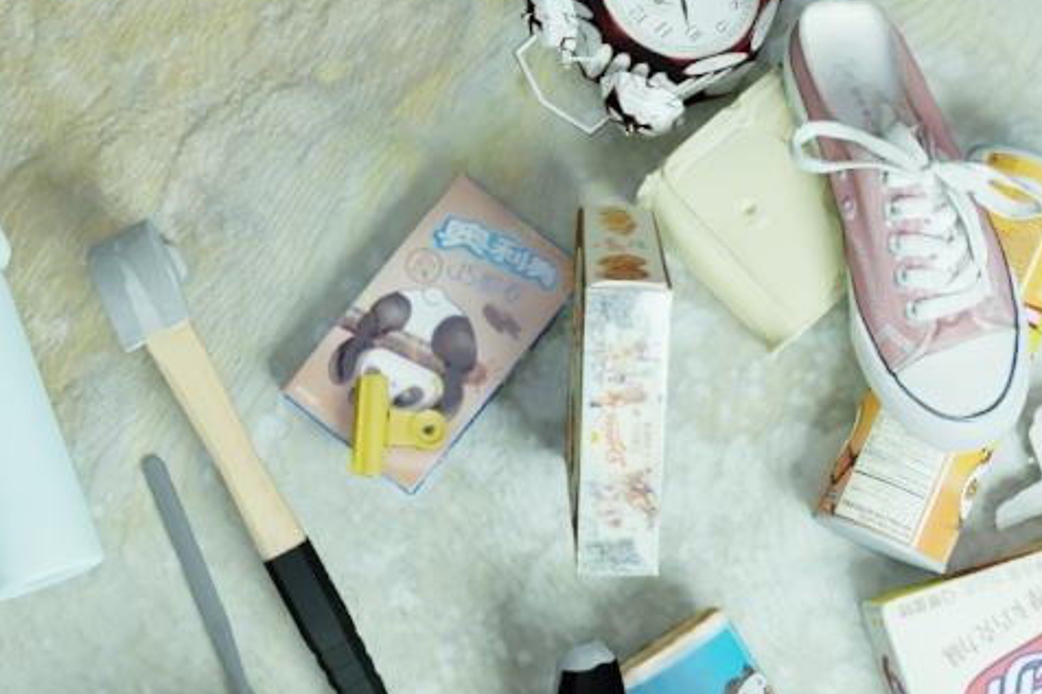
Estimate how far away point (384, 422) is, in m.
1.00
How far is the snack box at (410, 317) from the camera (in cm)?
106.0
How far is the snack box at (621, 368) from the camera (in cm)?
98.5
